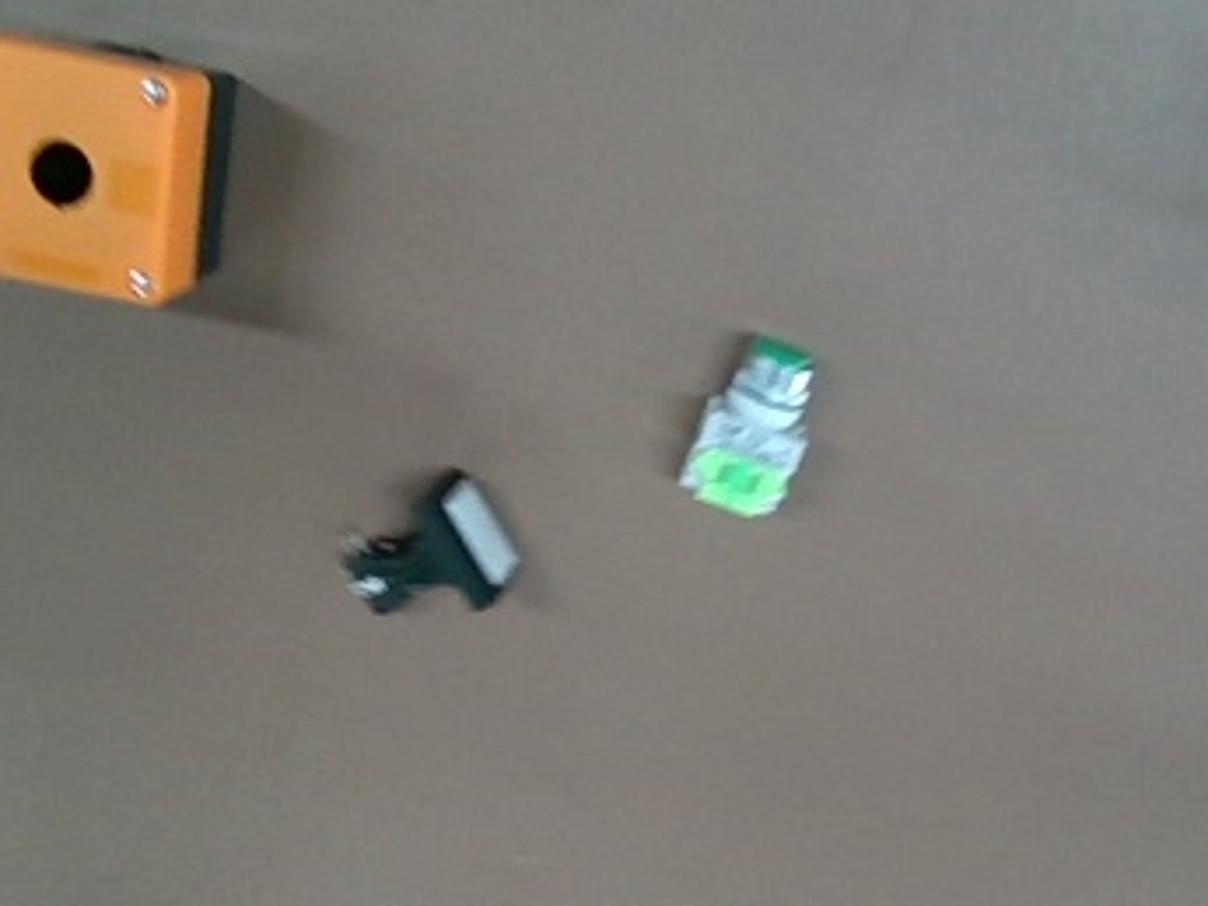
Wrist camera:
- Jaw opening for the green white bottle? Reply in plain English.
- 41 mm or so.
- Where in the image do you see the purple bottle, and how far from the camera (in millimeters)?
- I can't see the purple bottle here.
